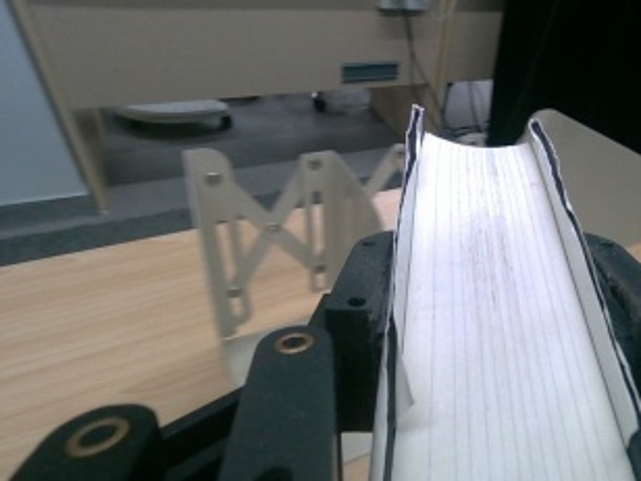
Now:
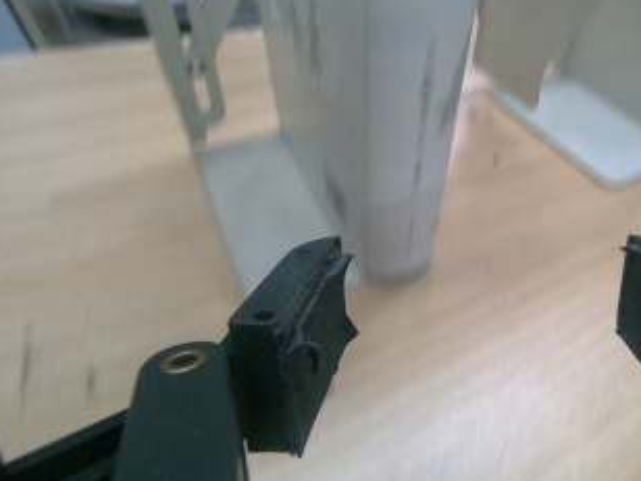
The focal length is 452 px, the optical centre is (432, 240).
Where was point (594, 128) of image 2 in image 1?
hidden
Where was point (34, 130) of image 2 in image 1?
[110, 322]
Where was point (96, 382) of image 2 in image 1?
out of view
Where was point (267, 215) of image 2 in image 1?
hidden
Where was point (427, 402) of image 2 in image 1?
out of view
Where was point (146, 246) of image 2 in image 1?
hidden
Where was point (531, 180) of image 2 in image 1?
hidden
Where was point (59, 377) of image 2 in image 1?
out of view
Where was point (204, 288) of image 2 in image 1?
hidden
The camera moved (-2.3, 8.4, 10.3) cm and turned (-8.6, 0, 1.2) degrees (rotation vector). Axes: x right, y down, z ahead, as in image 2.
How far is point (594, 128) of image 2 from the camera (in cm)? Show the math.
Match in image 1: hidden, so can't triangulate
Estimated depth ≈ 34.3 cm
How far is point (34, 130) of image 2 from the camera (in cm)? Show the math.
Match in image 1: (110, 322)
Lens distortion: small
Corrected for the turn = (110, 322) rotated by (8.6, 0, -1.2) degrees = (116, 260)
Shift in y = 260 - 130 = 130 px
Pixels from centre = 260 - 240 = 20 px
Depth = (focal length × move down - pixels from centre × move ahead) / shift = (452 × 8.4 - 20 × 10.3) / 130 = (3796.8 - 206) / 130 = 3590.8 / 130 = 27.6 cm
